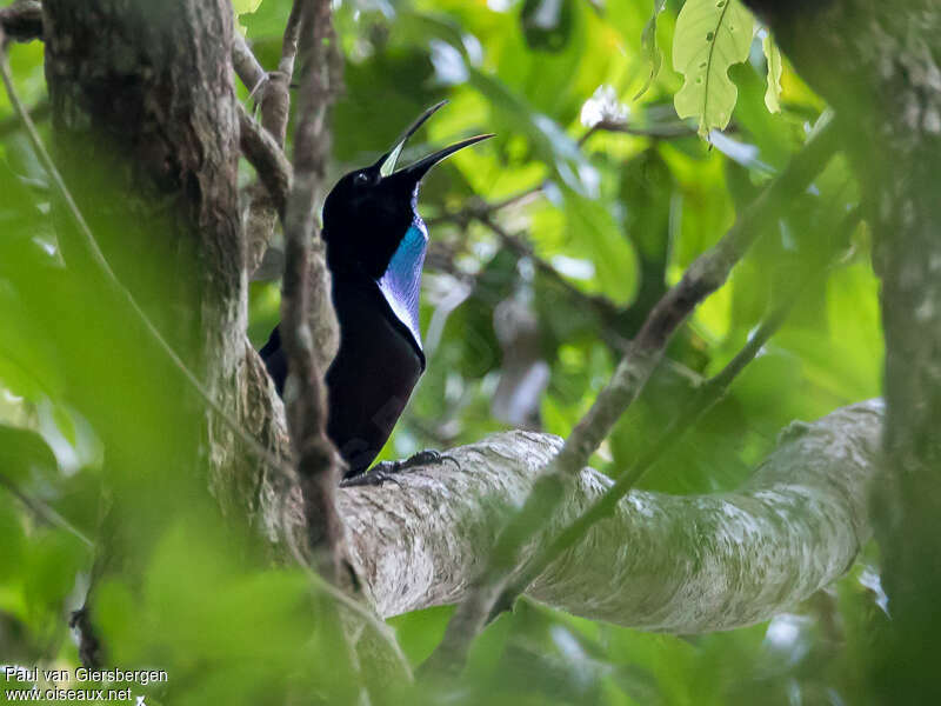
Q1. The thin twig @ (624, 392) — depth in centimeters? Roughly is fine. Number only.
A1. 66

